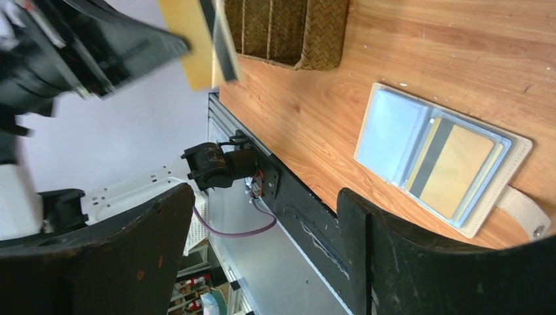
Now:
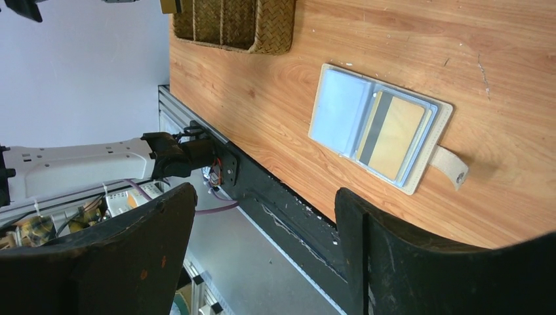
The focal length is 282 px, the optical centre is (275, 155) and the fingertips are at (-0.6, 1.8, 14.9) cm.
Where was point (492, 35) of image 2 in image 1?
out of view
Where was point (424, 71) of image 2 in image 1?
[496, 98]
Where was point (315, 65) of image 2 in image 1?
[365, 84]
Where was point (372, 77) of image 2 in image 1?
[429, 100]
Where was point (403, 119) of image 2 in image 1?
[465, 152]
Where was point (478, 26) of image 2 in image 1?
out of view
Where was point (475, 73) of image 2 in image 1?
out of view
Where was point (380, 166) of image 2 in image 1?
[434, 200]
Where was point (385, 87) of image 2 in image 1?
[444, 113]
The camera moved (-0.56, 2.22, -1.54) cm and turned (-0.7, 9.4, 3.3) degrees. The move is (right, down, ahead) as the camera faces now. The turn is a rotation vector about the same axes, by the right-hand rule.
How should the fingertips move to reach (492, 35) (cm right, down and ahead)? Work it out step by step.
In image 1: out of view, so can't triangulate
Depth by eye ≈ 22.8 cm
Right of the camera ≈ 17.8 cm
Down from the camera ≈ -9.9 cm
Offset = (right, down, depth) − fingertips = (17.8, -9.9, 22.8) − (-0.6, 1.8, 14.9) = (18.4, -11.7, 7.9) cm
Between the fingers? no
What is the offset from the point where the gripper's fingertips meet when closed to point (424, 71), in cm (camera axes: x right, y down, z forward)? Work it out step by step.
In image 1: (496, 98)
Lens distortion: small
Without the rotation = (496, 98) rotated by (0.7, -9.4, -3.3) degrees = (427, 90)
Parallax in y = 90 − 71 = 19 px
Pixels from centre = 90 − 155 = -65 px
Depth = (focal length × move down − pixels from centre × move ahead) ÷ parallax = (282 × 2.22 − (-65) × (-1.54)) ÷ 19 = (626.04 − 100.1) ÷ 19 = 525.94 ÷ 19 = 27.7 cm
Right of the camera ≈ 14.8 cm
Down from the camera ≈ -8.3 cm
Offset = (right, down, depth) − fingertips = (14.8, -8.3, 27.7) − (-0.6, 1.8, 14.9) = (15.4, -10.1, 12.8) cm
Between the fingers? no
